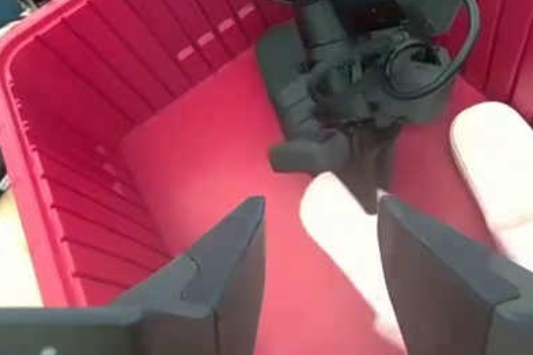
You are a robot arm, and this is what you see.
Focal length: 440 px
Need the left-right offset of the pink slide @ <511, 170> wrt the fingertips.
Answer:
Right: 0.195 m.
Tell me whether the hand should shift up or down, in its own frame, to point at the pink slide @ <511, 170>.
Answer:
Down.
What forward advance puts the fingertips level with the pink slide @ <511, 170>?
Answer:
0.267 m.
